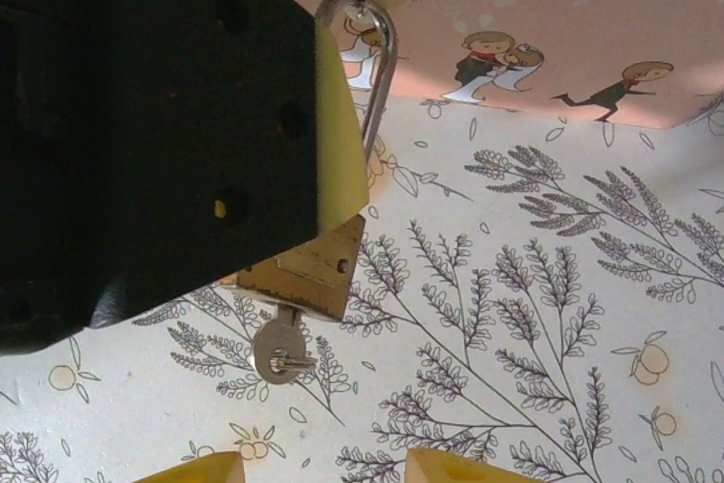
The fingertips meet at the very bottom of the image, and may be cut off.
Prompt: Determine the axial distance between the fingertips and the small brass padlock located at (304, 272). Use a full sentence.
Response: Moving straight along its axis, the tool tip reaches the level of the small brass padlock located at (304, 272) after 2.5 centimeters.

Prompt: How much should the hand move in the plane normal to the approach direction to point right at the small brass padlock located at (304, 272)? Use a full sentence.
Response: It's 0.4 centimeters to the left and 2.9 centimeters up in the gripper's frame.

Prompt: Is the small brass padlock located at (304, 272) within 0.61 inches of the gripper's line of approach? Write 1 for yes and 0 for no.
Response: 0

